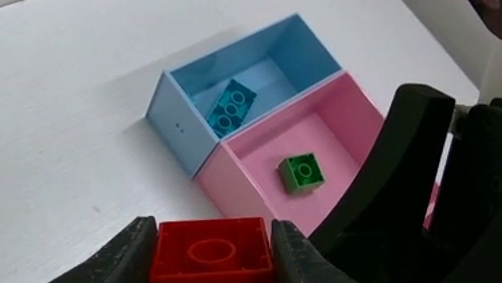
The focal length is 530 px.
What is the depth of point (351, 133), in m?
0.532
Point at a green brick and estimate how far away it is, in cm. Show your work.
Position in the image: (301, 175)
Opposite edges: (283, 180), (318, 166)
Apparent span = √((318 - 283)² + (180 - 166)²) = 38 px
Actual span ≈ 3.8 cm
Depth = focal length × actual span / apparent span = 530 × 3.8 / 38 = 53.0 cm
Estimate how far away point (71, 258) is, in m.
0.409
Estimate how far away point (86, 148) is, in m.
0.451
